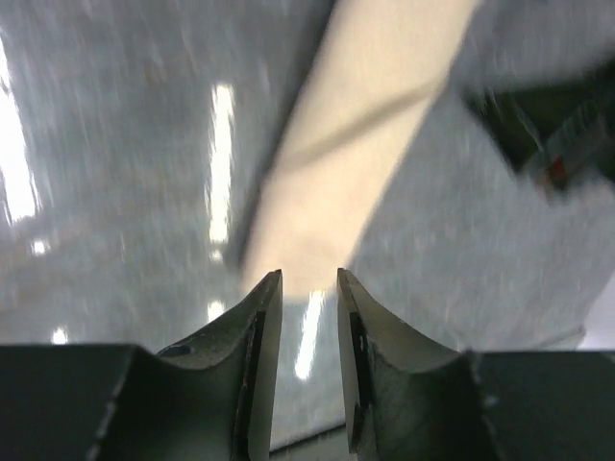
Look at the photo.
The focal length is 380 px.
* **L/R of the plain beige cloth napkin located at (387, 52) w.r.t. gripper:** Right.
* **end effector approach offset of the plain beige cloth napkin located at (387, 52):** 0.12 m.
